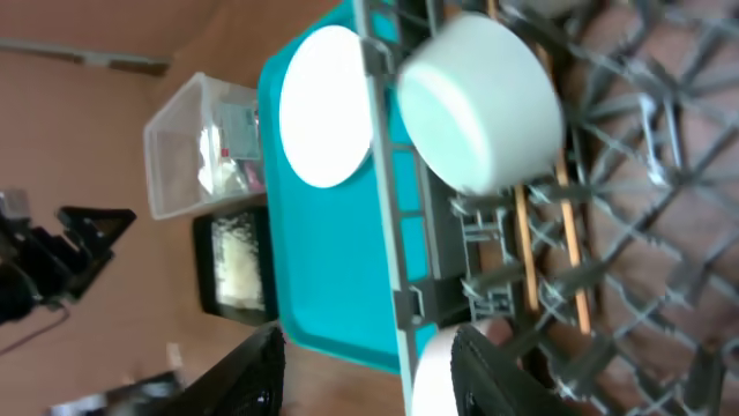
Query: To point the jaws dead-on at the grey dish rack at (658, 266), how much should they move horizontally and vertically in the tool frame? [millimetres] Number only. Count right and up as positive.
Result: 182, -59
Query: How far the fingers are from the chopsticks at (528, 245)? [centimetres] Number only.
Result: 21.4
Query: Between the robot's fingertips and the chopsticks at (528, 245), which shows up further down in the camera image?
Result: The robot's fingertips
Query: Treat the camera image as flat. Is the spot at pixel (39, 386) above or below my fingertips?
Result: Below
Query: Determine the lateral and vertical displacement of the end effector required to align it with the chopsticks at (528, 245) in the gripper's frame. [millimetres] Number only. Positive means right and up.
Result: 117, -68
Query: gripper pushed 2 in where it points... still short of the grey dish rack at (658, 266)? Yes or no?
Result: Yes
